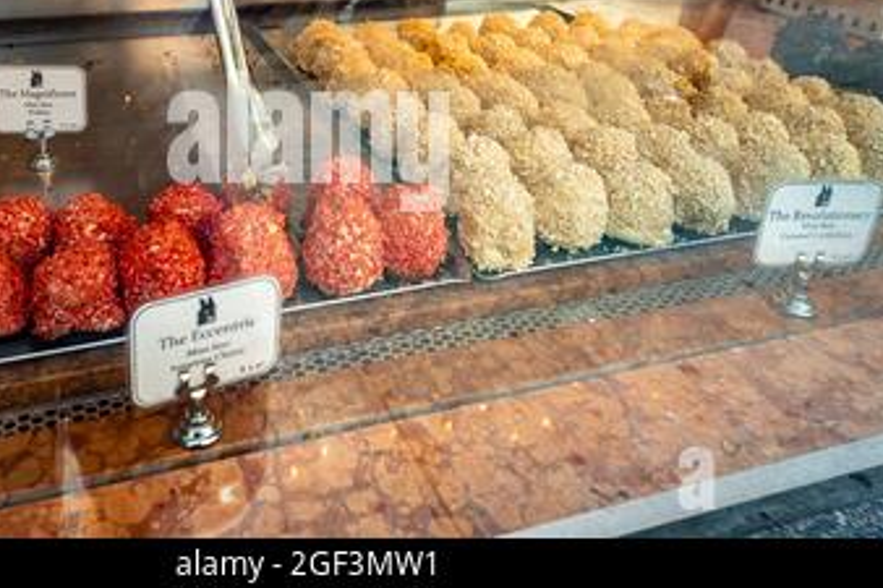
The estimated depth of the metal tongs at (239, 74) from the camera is 79.5 centimeters.
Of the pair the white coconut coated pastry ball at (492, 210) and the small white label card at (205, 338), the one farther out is the white coconut coated pastry ball.
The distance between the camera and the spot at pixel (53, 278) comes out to 60.1 centimeters.
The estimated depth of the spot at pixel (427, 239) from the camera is 68.3 centimeters.
